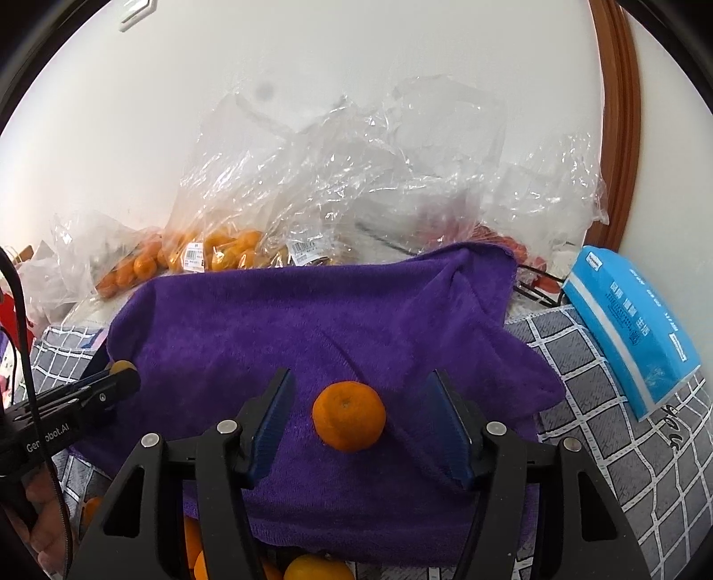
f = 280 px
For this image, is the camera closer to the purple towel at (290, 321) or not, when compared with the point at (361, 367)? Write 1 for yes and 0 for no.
0
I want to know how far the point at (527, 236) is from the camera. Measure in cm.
About 28.0 cm
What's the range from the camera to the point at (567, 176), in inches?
About 9.3 in
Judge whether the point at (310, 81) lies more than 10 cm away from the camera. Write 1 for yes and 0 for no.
1
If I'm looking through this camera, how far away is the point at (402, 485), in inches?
About 4.8 in
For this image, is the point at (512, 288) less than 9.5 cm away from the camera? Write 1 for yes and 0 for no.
0
